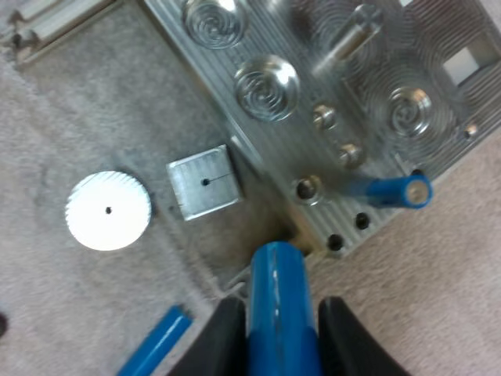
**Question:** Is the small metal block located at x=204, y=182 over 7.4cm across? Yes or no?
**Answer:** no

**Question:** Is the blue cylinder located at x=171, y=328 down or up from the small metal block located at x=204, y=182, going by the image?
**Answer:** down

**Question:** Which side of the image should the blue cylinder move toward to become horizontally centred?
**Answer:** right

